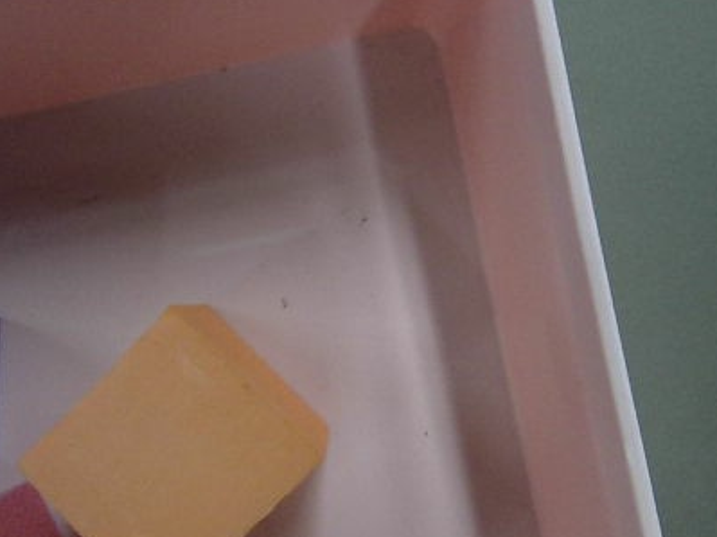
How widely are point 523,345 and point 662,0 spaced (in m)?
0.131

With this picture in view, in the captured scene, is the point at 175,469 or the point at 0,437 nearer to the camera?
the point at 175,469

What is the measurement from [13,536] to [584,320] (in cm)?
18.5

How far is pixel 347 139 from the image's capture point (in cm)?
28.8

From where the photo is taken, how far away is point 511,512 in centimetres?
28.5

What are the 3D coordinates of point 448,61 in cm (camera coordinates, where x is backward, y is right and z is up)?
(-28.6, 3.0, 7.0)

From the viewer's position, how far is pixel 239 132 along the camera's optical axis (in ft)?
0.947

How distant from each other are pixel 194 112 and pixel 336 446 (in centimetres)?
12.6

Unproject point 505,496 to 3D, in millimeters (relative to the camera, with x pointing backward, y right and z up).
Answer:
(-285, 50, -78)

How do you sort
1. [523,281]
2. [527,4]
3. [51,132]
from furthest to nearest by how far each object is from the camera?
1. [51,132]
2. [523,281]
3. [527,4]

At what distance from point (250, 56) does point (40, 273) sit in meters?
0.106

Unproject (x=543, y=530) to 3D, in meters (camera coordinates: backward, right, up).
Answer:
(-0.282, 0.062, -0.089)

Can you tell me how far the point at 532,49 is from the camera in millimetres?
195

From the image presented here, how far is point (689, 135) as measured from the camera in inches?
11.46

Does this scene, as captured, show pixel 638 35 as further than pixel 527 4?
Yes

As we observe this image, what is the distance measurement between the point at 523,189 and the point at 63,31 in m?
0.137

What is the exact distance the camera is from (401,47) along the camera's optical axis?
0.289 metres

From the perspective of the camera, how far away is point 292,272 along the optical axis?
287 millimetres

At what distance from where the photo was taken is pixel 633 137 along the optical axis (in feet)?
0.955

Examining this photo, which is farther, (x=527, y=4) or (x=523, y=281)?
(x=523, y=281)

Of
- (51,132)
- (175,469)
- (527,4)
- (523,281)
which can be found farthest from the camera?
(51,132)

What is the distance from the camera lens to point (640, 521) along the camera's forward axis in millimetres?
184

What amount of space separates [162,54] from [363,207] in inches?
3.28
